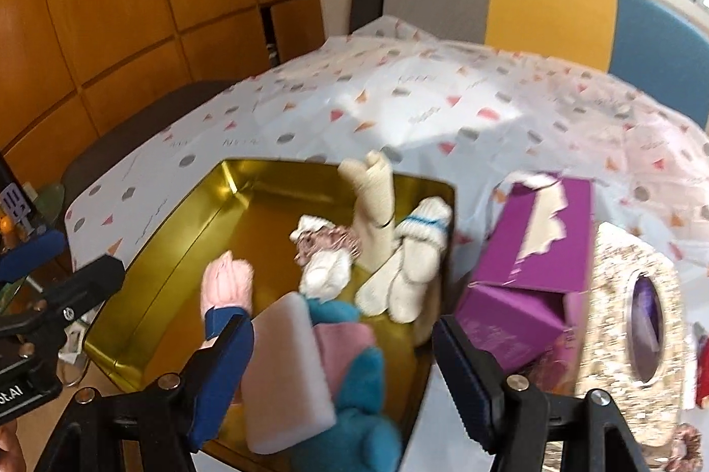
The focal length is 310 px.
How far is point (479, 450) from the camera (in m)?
0.173
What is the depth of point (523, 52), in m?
0.671
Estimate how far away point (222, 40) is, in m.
0.963
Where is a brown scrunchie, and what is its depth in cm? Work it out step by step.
Location: (339, 237)
Opposite edges: (297, 248), (358, 240)
Apparent span = √((358 − 297)² + (248 − 240)²) = 62 px
Actual span ≈ 5.1 cm
Depth = focal length × actual span / apparent span = 310 × 5.1 / 62 = 25.5 cm
